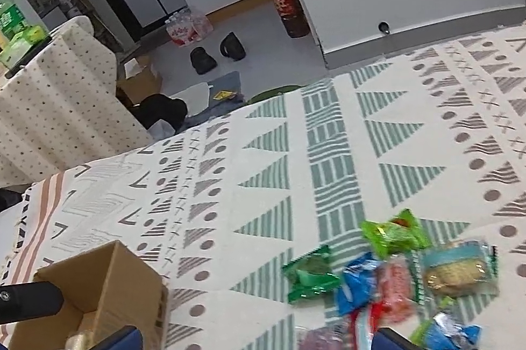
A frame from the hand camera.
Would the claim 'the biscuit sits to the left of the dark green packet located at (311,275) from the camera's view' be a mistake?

yes

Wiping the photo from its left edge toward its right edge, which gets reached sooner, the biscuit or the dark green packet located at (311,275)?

the dark green packet

